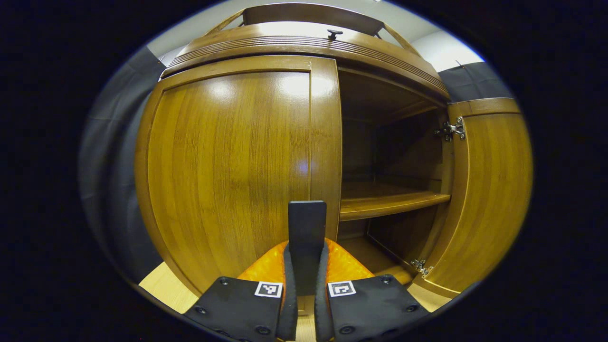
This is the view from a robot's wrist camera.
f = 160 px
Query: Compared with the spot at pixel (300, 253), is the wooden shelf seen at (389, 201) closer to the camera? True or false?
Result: False.
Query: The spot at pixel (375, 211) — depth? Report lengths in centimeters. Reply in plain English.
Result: The camera is separated from the spot at pixel (375, 211) by 19 cm.
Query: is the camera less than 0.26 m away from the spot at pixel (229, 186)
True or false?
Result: True.
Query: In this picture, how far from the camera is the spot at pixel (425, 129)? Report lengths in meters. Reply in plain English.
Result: The range from the camera to the spot at pixel (425, 129) is 0.26 m.
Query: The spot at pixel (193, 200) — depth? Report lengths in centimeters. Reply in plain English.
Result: Along the camera's viewing axis, the spot at pixel (193, 200) is 14 cm out.
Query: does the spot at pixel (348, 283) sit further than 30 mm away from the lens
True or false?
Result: True.
